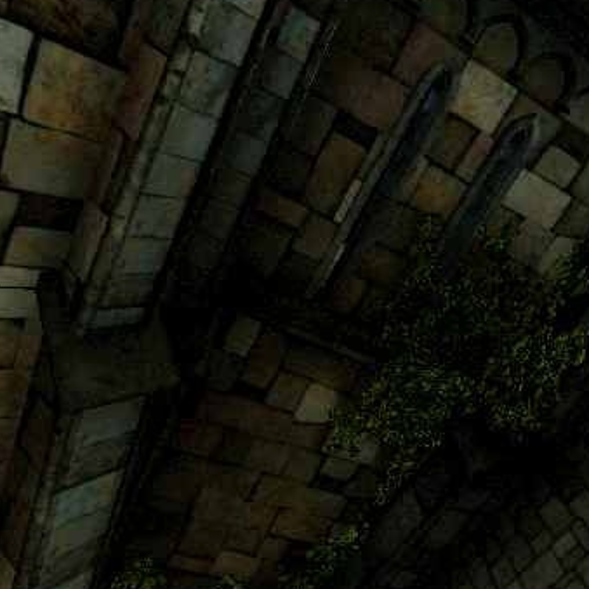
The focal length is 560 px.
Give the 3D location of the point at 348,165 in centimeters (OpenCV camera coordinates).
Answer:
(52, -116, 532)

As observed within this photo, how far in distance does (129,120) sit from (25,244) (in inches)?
40.7

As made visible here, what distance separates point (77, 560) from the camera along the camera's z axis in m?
4.87

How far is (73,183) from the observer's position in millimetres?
3721

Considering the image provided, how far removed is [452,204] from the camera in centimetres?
558

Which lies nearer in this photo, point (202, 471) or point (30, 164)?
point (30, 164)

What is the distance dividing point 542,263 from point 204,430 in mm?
4164

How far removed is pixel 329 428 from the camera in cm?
642

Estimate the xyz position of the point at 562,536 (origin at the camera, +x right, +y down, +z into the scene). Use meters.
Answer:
(2.73, 2.46, 5.21)

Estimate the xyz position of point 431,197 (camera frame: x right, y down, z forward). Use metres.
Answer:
(1.36, -0.92, 5.53)

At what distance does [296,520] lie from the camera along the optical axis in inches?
269

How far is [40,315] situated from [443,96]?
381 cm

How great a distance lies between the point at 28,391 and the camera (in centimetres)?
430

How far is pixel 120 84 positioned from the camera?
3.57m

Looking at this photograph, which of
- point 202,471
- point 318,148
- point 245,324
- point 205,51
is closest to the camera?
point 205,51

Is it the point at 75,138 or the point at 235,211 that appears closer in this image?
the point at 75,138

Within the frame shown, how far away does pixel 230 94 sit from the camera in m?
3.81

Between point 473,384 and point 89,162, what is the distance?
4.59m

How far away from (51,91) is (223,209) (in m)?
1.79

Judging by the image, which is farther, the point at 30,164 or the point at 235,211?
the point at 235,211

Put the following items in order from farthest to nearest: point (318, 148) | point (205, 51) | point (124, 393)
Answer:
point (318, 148)
point (124, 393)
point (205, 51)

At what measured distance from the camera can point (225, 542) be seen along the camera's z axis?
6779 millimetres

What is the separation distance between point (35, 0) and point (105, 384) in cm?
230
